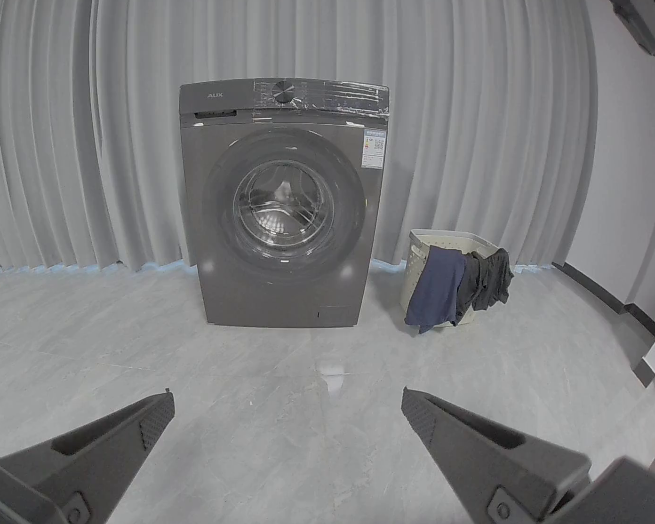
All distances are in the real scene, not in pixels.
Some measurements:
<question>Please compute the straight-line distance between pixel (357, 254) and pixel (102, 289).</question>
<answer>Straight line: 131.6 cm.</answer>
<question>pixel (326, 372) vs pixel (102, 289), which is further away</question>
<answer>Pixel (102, 289).</answer>
<question>Work out whether pixel (75, 155) or pixel (449, 426) is the more distant one.</question>
<answer>That's pixel (75, 155).</answer>
<question>I want to know how far pixel (357, 254) is from the camera.</question>
<answer>Its depth is about 82.2 cm.</answer>
